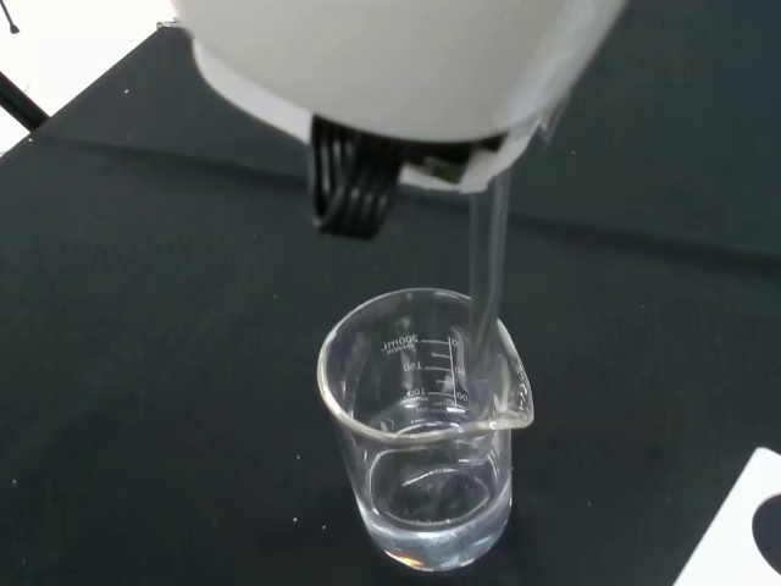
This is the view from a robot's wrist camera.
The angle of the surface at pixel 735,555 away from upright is 86 degrees.
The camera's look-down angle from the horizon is 46 degrees.
